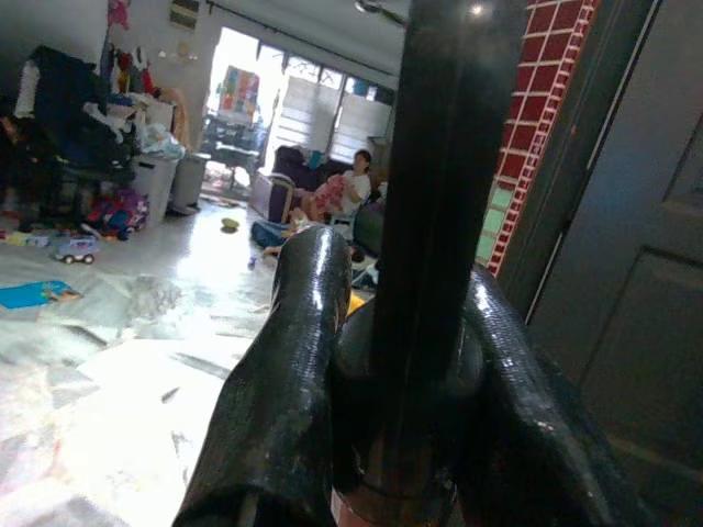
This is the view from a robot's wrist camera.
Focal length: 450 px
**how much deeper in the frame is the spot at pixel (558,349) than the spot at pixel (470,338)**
0.751 m.

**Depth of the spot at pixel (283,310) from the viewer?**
0.073 m.

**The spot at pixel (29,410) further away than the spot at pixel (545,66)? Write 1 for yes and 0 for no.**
1

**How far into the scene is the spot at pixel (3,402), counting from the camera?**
1.284 m.

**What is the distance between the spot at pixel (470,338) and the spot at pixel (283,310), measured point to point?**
0.030 m.

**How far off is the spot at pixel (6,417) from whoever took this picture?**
1.236 m.

